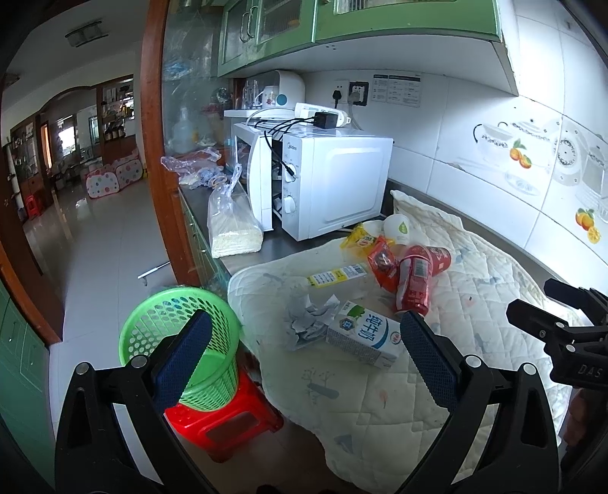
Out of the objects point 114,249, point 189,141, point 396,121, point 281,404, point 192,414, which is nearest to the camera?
point 281,404

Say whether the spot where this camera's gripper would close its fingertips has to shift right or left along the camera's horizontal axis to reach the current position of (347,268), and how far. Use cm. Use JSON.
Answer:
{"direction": "right", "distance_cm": 7.0}

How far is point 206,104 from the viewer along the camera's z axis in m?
0.961

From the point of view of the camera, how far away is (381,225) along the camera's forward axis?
61.2 cm

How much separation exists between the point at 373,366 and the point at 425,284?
0.529ft

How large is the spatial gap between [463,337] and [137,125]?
513.4cm

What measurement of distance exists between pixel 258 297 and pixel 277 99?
705 millimetres

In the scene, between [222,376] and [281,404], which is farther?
[222,376]

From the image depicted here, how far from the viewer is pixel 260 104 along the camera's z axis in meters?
0.770

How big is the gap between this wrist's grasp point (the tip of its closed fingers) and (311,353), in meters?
0.224

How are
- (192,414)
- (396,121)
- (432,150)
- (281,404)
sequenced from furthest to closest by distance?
(396,121)
(432,150)
(192,414)
(281,404)

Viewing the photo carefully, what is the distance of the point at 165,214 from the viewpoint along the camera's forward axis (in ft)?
3.404

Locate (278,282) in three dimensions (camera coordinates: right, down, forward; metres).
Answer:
(-0.053, 0.069, 0.435)

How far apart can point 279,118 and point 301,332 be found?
0.622 m

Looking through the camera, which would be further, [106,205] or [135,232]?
[106,205]

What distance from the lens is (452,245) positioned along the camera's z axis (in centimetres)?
53.4

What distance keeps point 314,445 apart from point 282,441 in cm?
13.2

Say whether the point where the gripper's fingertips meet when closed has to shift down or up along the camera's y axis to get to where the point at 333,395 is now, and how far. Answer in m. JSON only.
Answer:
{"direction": "down", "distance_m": 0.163}

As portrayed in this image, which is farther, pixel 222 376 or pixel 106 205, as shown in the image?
pixel 106 205

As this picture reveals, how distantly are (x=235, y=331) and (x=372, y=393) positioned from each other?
0.273m

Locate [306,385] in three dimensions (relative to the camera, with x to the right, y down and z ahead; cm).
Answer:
(0.0, 19.1, 28.0)

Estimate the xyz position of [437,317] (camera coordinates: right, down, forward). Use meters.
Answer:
(0.245, 0.135, 0.376)

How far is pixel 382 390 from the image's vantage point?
266 mm

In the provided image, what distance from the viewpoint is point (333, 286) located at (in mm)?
369

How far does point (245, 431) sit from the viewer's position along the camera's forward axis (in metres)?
0.611

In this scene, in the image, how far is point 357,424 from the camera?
0.745 ft

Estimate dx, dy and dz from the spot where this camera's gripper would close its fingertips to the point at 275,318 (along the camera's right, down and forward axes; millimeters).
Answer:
(-51, 84, 237)
